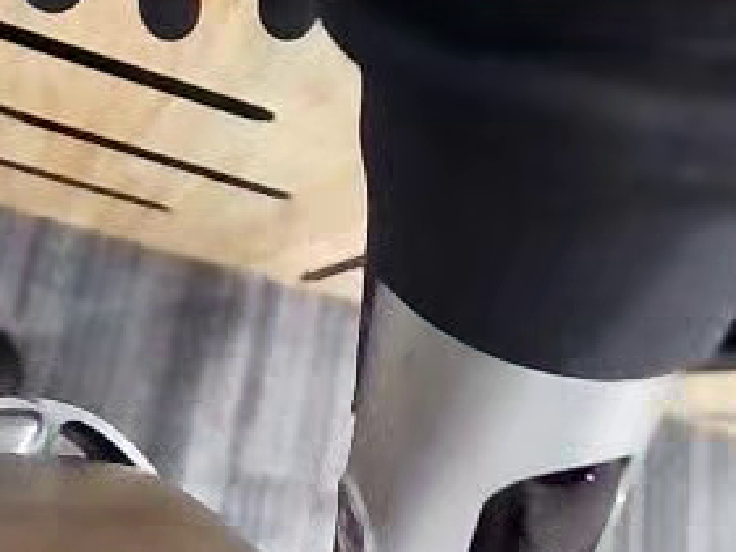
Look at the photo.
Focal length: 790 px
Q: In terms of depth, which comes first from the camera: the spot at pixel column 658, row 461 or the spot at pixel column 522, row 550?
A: Of the spot at pixel column 658, row 461 and the spot at pixel column 522, row 550, the one in front from the camera's view is the spot at pixel column 522, row 550.
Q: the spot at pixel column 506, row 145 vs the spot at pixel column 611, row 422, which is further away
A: When the spot at pixel column 506, row 145 and the spot at pixel column 611, row 422 are compared by camera distance, the farther is the spot at pixel column 611, row 422.
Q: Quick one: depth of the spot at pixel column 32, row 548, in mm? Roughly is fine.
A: In this image, the depth of the spot at pixel column 32, row 548 is roughly 124 mm.
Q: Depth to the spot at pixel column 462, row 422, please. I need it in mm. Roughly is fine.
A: The range from the camera to the spot at pixel column 462, row 422 is 80 mm.
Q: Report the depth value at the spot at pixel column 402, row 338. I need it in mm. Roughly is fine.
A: The camera is separated from the spot at pixel column 402, row 338 by 79 mm.
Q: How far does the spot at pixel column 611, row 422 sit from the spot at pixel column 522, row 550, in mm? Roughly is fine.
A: distance from the spot at pixel column 522, row 550 to the spot at pixel column 611, row 422 is roughly 21 mm
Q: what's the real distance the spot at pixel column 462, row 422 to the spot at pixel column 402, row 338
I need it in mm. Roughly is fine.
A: The Euclidean distance from the spot at pixel column 462, row 422 to the spot at pixel column 402, row 338 measures 10 mm.
